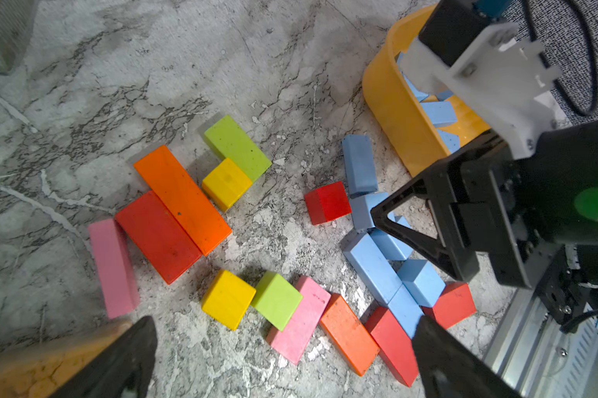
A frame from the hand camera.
Q1. Listing the red cube at [328, 202] and the yellow cube at [229, 295] by position from left to right, someone accidentally reversed the order. Which ended up last, the yellow cube at [229, 295] or the red cube at [328, 202]?
A1. the yellow cube

Q2. Facing the camera, which way do I nudge the yellow cube at [229, 295] so it gets nearer the red cube at [328, 202], my right or left?
A2. left

Q3. Suppose the photo is turned upside down. Does the yellow cube at [229, 295] end up nearer the top than the red cube at [328, 202]?
A3. yes

